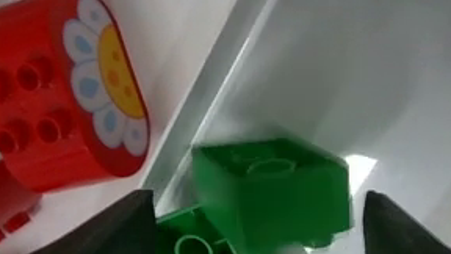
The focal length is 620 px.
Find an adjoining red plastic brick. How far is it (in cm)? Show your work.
Location: (46, 57)
Opposite edges: (24, 0), (89, 180)
Size in pixels = sqrt((89 - 24)**2 + (180 - 0)**2) = 191 px
True size ~ 5.7 cm
Depth = focal length * true size / size in pixels = 620 * 5.7 / 191 = 18.5 cm
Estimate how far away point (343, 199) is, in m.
0.173
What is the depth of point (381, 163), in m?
0.199
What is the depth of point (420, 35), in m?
0.184
